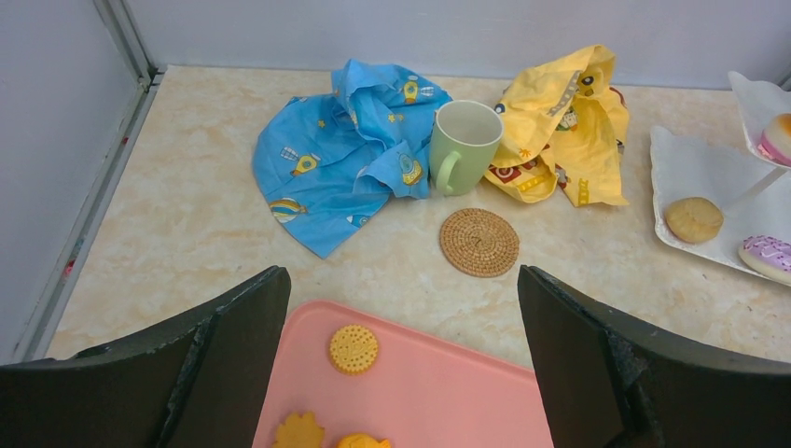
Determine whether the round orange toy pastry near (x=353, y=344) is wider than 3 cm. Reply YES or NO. YES
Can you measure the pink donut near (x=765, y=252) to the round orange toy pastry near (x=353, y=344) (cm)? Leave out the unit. 50.2
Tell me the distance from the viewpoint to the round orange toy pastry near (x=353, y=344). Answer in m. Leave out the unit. 0.392
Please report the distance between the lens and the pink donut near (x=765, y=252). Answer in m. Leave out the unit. 0.481
